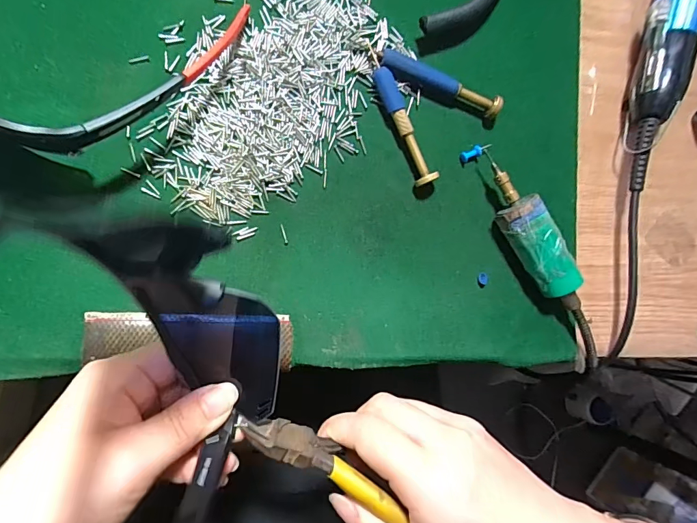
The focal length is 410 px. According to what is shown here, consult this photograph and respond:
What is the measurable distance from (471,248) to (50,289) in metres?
0.264

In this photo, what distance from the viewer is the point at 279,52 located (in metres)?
0.257

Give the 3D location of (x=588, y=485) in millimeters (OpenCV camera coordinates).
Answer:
(672, 633, 1233)

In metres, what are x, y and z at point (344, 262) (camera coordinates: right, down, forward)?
(-0.003, 0.000, 0.266)

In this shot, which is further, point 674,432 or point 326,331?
point 674,432

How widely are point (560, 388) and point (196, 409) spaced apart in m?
1.246

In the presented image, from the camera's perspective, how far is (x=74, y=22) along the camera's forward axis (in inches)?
9.06

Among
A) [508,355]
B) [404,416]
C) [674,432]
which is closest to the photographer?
[404,416]

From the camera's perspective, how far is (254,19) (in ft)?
0.839

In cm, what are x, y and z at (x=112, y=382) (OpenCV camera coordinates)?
(-10.0, 5.1, 16.4)

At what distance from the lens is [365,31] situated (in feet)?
0.895

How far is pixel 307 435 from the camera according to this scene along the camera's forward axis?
19.6cm

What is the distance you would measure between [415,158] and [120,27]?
19.9 centimetres

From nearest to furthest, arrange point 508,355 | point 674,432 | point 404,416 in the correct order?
point 404,416 → point 508,355 → point 674,432

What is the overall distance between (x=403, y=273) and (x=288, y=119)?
0.124 metres

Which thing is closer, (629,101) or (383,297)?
(383,297)

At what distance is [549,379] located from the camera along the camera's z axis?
122.1 cm

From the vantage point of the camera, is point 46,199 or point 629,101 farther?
point 629,101

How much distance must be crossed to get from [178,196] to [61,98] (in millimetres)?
89

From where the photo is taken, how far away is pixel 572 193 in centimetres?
30.7

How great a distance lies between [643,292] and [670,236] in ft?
0.149

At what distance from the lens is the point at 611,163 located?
12.76 inches

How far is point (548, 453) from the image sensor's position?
1.184 metres
